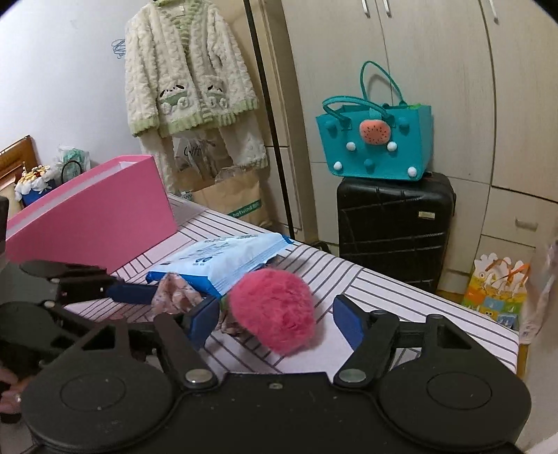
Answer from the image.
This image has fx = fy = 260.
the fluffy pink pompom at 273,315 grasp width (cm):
5.8
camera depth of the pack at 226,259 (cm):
17.8
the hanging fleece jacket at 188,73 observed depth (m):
0.827
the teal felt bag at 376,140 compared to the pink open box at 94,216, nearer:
pink open box
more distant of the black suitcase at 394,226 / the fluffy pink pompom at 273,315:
black suitcase
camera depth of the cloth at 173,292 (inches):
6.6
